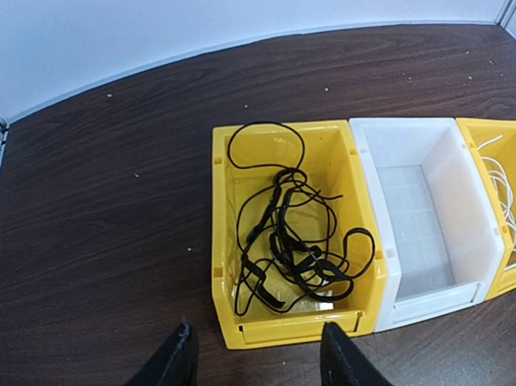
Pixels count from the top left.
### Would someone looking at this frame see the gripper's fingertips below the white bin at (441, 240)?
Yes.

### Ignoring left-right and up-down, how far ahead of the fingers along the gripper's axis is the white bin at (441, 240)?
Looks like 16.4 cm.

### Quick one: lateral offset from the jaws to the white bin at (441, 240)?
My estimate is 19.7 cm to the right.

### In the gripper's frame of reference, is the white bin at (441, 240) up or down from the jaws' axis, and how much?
You'd move 8.3 cm down.

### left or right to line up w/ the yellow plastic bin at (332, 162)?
Going by the photo, right.

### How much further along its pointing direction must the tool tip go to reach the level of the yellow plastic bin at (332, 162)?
19.4 cm or so.

